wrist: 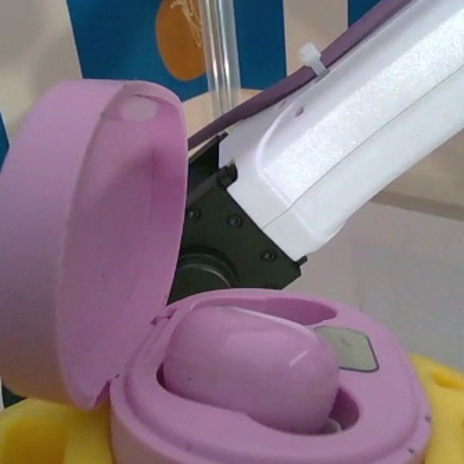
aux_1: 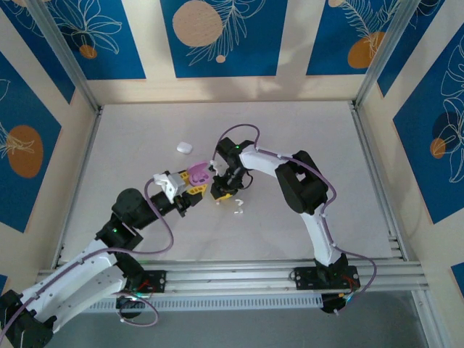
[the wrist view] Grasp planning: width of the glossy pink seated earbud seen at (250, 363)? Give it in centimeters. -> Somewhere near 1.1 centimeters.
